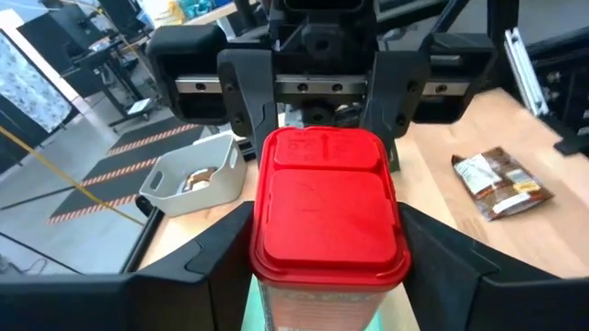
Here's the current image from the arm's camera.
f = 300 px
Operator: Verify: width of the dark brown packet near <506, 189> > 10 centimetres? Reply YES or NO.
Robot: NO
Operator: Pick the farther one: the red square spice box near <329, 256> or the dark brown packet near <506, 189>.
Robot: The dark brown packet
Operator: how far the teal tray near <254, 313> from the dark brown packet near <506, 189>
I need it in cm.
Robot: 36.6 centimetres
